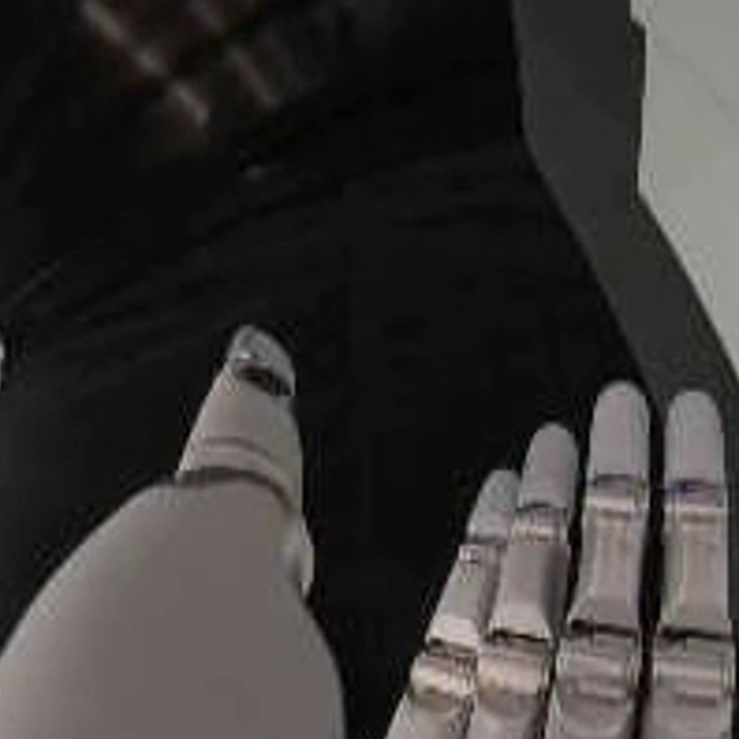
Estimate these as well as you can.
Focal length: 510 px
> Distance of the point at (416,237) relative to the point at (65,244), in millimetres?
1080 millimetres
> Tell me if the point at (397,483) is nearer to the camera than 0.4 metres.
No
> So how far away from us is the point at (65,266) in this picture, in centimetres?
146.9 centimetres
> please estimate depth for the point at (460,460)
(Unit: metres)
0.800 metres
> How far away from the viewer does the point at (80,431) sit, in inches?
47.0 inches
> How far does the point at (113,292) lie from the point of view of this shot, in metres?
1.479 metres
